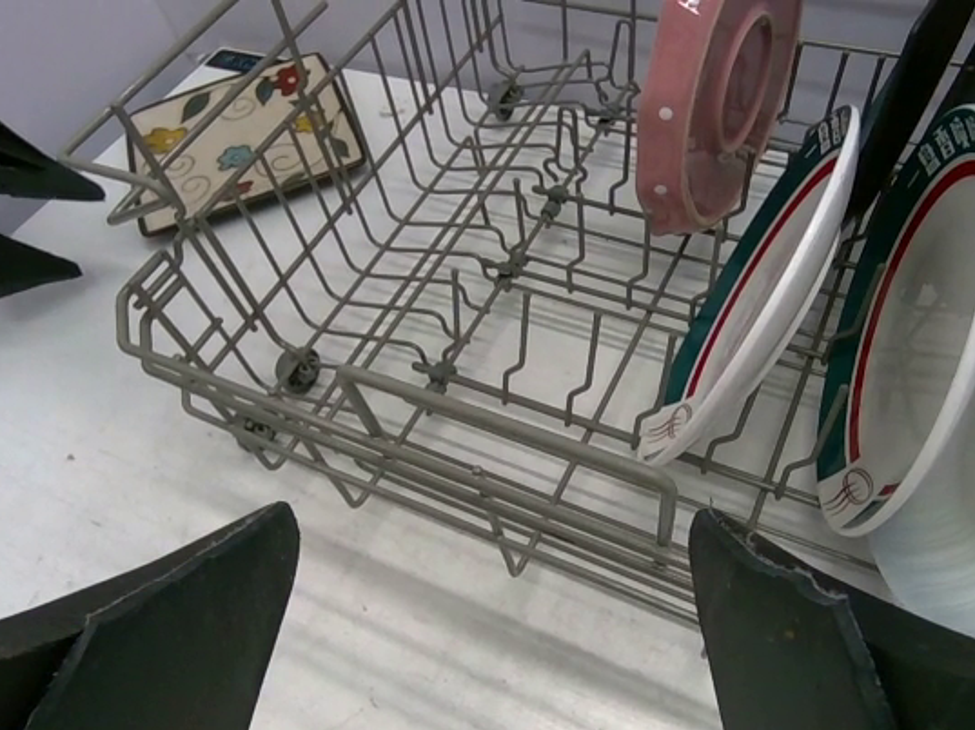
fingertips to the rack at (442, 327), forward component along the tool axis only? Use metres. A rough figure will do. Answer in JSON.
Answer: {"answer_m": 0.31}
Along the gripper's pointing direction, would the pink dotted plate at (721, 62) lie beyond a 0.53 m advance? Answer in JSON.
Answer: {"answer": false}
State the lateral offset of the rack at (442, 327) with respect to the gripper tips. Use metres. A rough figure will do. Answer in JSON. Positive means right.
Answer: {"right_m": -0.05}
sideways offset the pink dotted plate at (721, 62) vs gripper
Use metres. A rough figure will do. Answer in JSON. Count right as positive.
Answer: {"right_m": 0.11}
